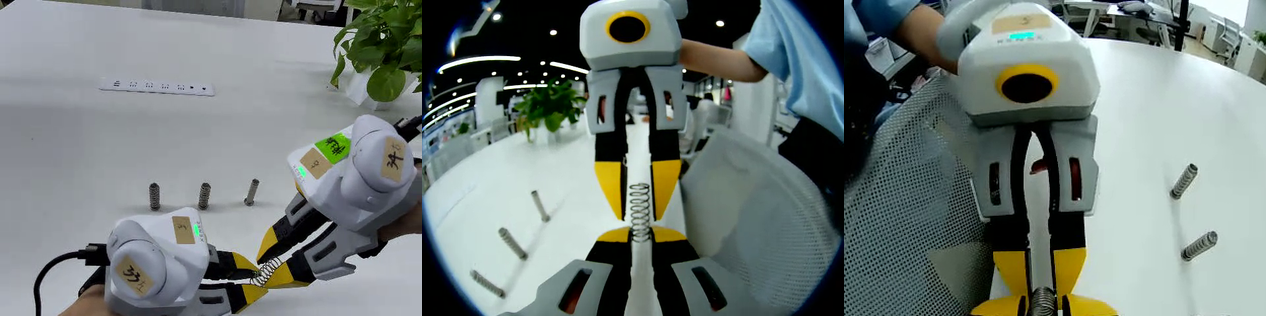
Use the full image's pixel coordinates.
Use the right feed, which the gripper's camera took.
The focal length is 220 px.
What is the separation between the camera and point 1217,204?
23.4 cm

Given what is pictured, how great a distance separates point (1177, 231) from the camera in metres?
0.214

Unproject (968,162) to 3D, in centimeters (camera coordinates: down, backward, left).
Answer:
(0.3, -27.7, 11.8)

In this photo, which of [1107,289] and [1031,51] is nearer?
[1031,51]

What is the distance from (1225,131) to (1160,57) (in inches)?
13.57

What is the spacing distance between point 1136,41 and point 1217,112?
237.9cm

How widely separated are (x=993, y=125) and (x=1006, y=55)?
2.42 inches

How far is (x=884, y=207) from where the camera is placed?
0.523 ft

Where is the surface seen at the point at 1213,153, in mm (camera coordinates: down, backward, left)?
(-22, -295, -271)

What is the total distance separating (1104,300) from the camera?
172 millimetres

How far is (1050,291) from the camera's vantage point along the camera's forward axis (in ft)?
0.396

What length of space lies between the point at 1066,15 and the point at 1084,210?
228.8 centimetres

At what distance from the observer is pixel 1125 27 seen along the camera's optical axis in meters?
2.431

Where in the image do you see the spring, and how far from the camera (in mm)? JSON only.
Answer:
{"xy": [1043, 308], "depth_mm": 106}

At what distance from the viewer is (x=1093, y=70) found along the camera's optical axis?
9.6cm

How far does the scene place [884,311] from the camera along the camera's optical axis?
0.377 ft

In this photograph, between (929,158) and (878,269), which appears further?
(929,158)

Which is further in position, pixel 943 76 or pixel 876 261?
pixel 943 76
